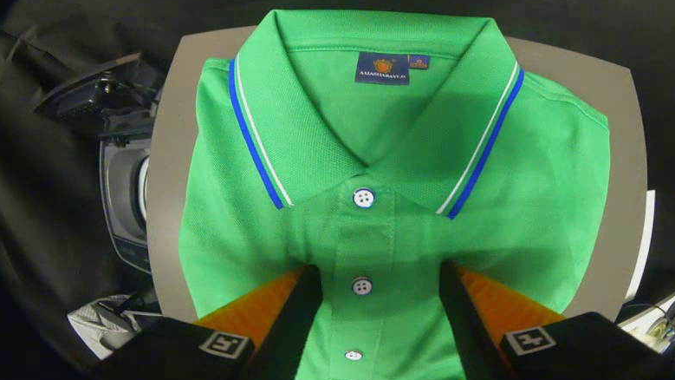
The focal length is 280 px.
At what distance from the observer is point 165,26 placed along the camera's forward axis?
599mm

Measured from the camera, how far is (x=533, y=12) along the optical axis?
1.487ft

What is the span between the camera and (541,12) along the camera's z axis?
44.2 centimetres

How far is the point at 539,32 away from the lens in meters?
0.536

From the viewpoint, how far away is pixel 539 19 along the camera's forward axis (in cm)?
47.4

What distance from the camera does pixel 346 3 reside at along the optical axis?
0.553 meters

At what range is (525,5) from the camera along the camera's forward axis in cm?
43.6

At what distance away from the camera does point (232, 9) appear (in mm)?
567

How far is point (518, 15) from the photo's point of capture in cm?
48.4
